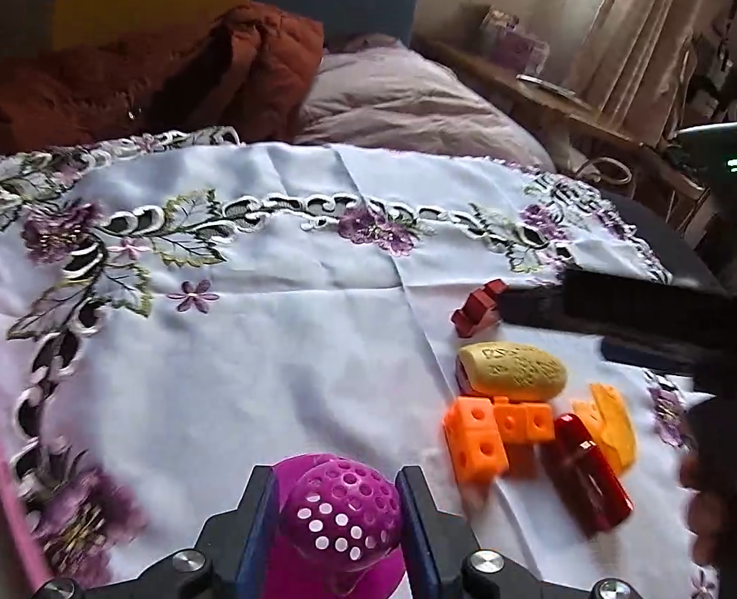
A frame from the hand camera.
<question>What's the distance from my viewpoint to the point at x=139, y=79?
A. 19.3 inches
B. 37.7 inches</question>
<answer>A</answer>
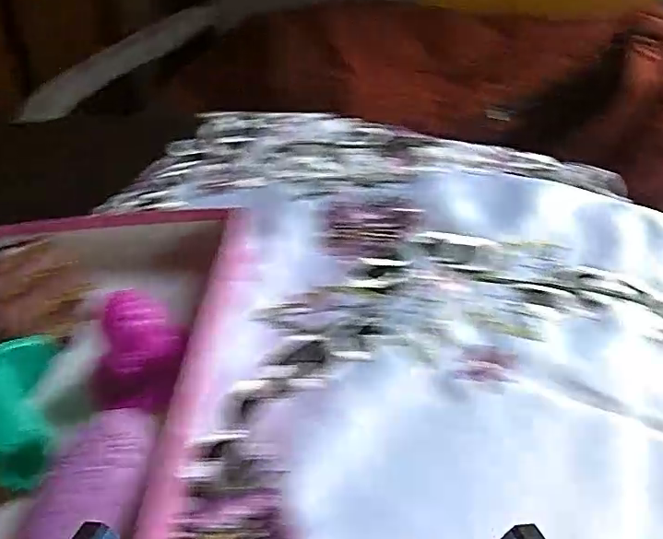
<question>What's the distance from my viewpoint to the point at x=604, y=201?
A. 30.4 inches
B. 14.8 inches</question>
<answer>B</answer>
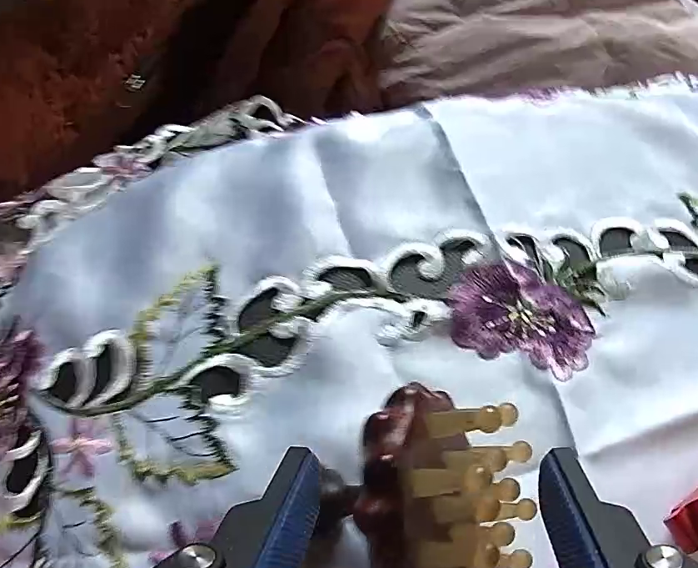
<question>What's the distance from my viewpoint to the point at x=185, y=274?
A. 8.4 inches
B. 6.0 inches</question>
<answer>A</answer>
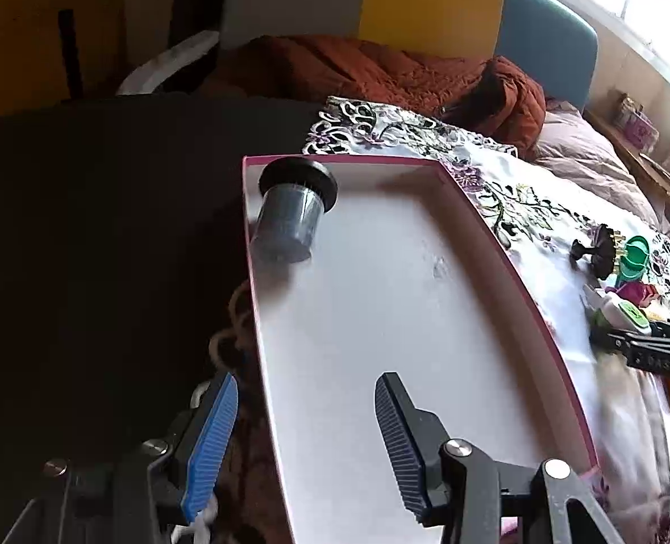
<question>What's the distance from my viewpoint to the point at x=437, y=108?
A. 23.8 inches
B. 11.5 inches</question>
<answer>A</answer>
